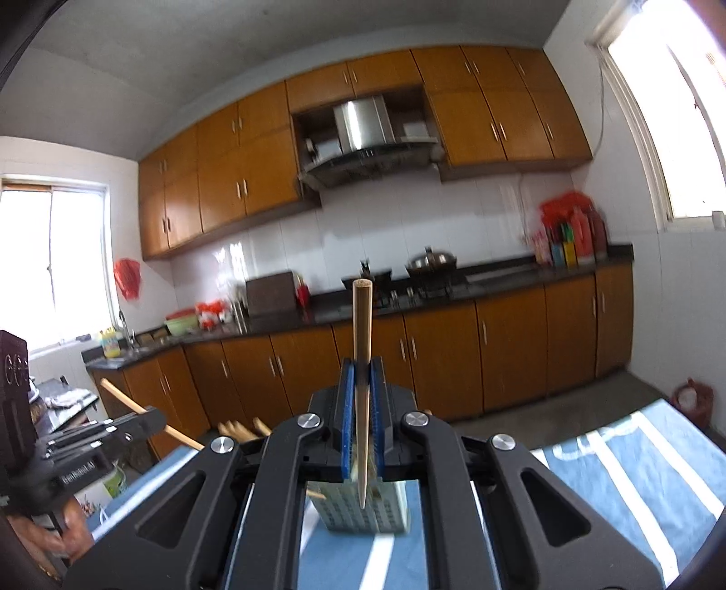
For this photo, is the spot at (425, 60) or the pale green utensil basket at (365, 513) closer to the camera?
The pale green utensil basket at (365, 513).
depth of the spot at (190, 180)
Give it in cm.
Approximately 175.6 cm.
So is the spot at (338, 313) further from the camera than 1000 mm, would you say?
Yep.
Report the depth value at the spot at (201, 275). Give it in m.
Approximately 2.278 m.
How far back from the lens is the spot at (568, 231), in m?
Approximately 1.537 m.
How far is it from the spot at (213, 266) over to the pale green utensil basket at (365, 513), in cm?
Approximately 242.3 cm.
